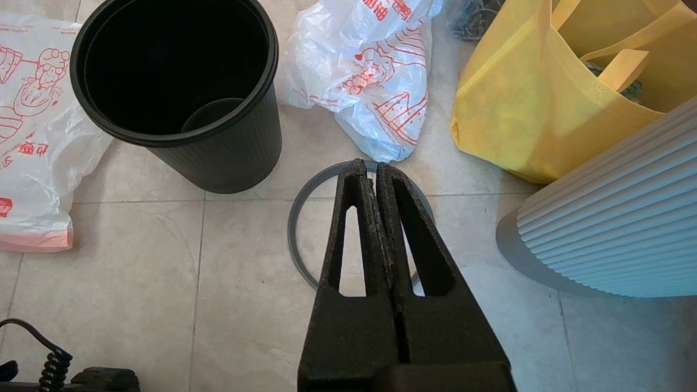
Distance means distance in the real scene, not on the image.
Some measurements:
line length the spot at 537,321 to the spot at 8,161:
892 mm.
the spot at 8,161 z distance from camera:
593 mm.
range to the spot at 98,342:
626 mm.
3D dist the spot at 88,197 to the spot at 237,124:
412 mm.
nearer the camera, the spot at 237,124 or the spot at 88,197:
The spot at 237,124.
